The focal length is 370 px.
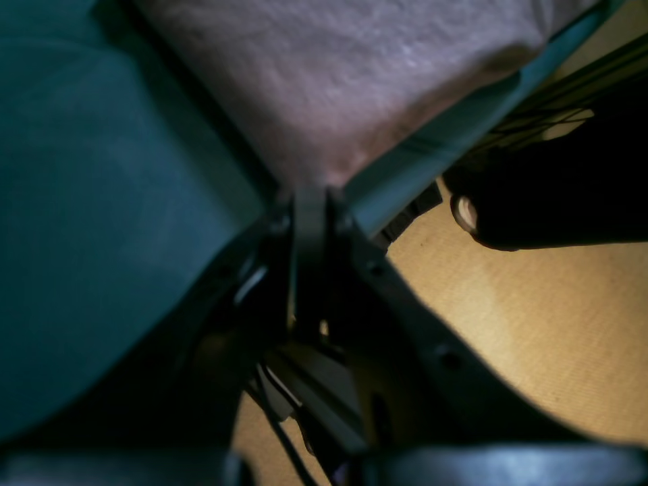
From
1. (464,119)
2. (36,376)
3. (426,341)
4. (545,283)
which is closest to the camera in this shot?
(426,341)

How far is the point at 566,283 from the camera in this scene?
4.432 ft

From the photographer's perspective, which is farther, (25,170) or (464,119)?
(464,119)

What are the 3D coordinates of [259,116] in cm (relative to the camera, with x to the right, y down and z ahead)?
(-3.1, -6.0, 17.3)

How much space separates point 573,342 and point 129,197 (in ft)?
5.128

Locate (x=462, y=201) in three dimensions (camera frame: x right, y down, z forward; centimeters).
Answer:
(43.0, -13.0, 117.0)

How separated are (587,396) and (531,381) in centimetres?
26.4

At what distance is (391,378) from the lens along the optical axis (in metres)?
0.074

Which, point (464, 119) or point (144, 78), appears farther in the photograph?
point (464, 119)

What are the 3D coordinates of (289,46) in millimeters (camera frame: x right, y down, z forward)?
(-17, -95, 178)

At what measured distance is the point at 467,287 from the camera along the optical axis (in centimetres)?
120.5

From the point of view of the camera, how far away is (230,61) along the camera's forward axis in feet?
0.574

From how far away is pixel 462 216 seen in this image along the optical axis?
1163 mm

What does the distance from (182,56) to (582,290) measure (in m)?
1.589

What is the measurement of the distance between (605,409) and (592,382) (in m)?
0.114

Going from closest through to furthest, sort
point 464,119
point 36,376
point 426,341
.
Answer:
1. point 426,341
2. point 36,376
3. point 464,119

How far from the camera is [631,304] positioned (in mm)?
1446

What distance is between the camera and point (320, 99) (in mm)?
174

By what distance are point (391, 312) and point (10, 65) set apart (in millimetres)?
227

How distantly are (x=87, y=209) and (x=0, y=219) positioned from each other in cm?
3.9

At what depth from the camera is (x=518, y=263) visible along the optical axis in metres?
1.286

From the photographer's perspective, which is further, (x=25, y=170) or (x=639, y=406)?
(x=639, y=406)

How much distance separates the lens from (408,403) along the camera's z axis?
6.8 centimetres
